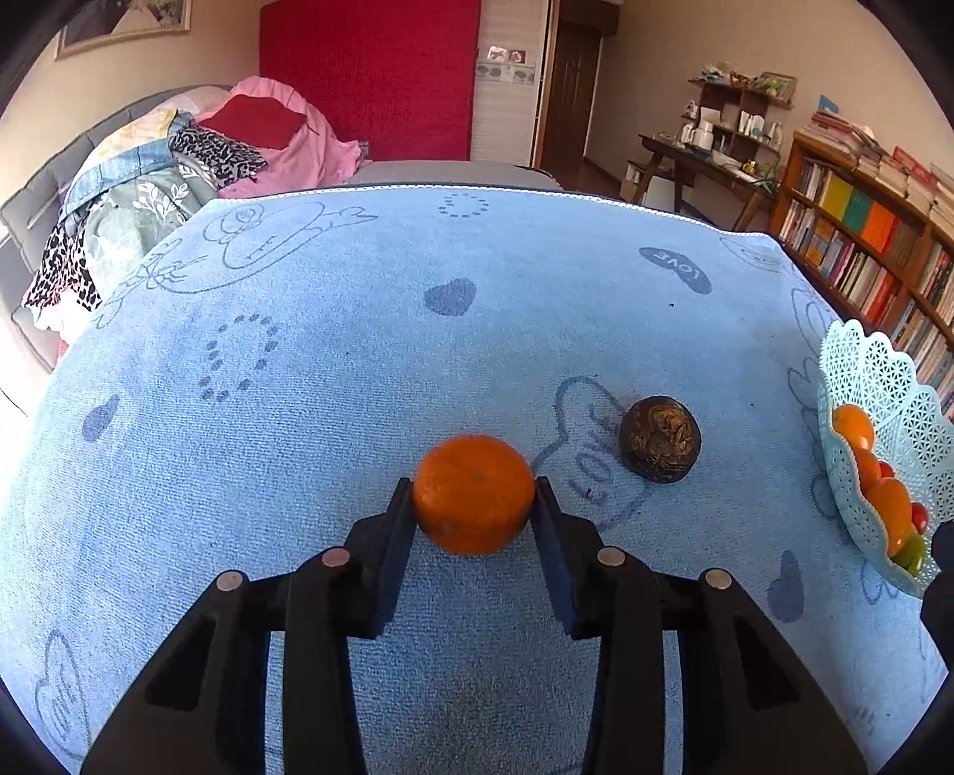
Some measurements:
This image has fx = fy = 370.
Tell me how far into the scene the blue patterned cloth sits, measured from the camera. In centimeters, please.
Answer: 18.8 cm.
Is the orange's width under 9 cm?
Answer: Yep.
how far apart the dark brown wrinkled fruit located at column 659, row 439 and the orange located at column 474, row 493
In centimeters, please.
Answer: 8.6 cm.
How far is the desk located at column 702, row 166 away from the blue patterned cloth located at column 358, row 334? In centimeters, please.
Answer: 206.3 cm.
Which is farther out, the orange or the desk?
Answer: The desk.
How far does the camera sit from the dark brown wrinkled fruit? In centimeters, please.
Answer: 13.9 cm.
